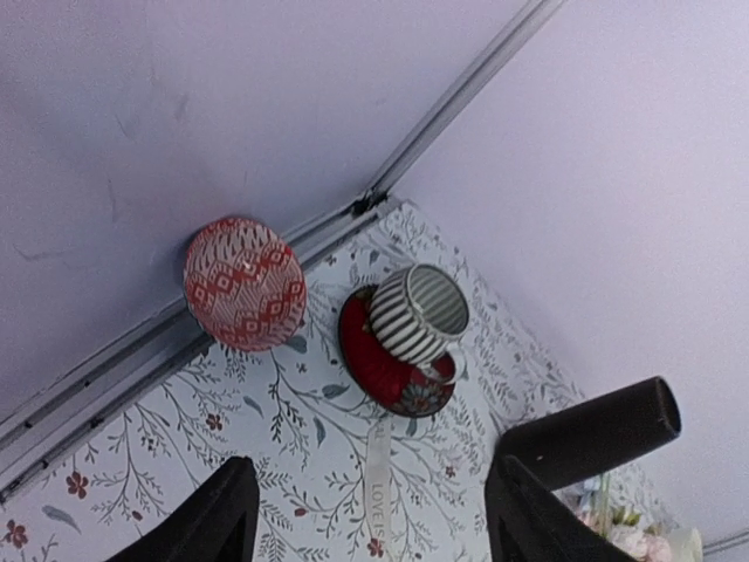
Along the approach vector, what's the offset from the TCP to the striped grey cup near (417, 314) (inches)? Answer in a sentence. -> The approach-axis offset between the TCP and the striped grey cup near (417, 314) is 10.2 in.
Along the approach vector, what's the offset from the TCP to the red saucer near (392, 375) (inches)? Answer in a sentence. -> The approach-axis offset between the TCP and the red saucer near (392, 375) is 10.5 in.
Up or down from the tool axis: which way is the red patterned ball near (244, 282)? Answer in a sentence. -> In the tool frame, the vertical direction toward the red patterned ball near (244, 282) is down.
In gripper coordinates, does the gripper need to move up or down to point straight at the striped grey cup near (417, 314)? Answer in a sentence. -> In gripper coordinates, the vertical direction toward the striped grey cup near (417, 314) is down.
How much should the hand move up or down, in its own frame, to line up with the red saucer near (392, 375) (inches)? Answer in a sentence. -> The up/down move of the end effector in its own frame that lines it up with the red saucer near (392, 375) is 7.4 in down.
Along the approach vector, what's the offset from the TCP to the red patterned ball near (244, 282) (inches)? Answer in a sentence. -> The approach-axis offset between the TCP and the red patterned ball near (244, 282) is 9.2 in.
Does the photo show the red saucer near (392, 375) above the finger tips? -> Yes.
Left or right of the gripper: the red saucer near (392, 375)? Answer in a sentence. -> For alignment with the red saucer near (392, 375), the direction of travel is right.
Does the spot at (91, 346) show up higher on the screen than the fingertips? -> Yes.
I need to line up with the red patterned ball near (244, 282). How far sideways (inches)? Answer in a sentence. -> Measured left/right from the fingertips, the red patterned ball near (244, 282) sits 4.3 in to the left.
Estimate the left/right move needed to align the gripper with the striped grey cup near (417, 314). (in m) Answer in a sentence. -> Measured left/right from the fingertips, the striped grey cup near (417, 314) sits 0.042 m to the right.
